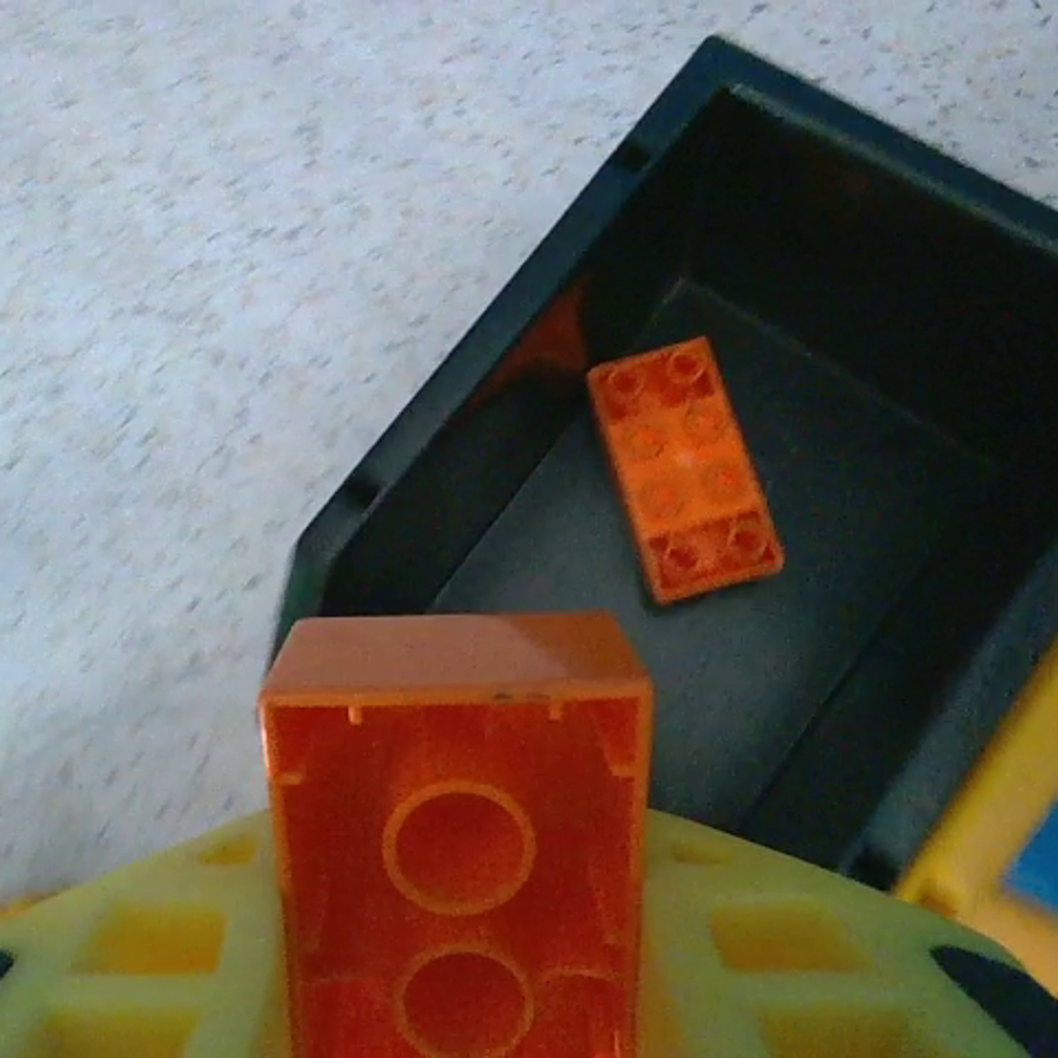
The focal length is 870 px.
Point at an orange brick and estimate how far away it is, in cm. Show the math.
Position in the image: (702, 523)
Endpoints: (649, 354), (721, 586)
Size in pixels = √((721 - 649)² + (586 - 354)²) = 243 px
Actual size ≈ 6.4 cm
Distance = focal length × actual size / size in pixels = 870 × 6.4 / 243 = 22.9 cm
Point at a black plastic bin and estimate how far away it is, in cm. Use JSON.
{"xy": [937, 342], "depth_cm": 20.2}
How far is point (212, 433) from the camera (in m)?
0.264
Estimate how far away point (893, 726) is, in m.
0.165
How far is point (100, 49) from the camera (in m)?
0.306
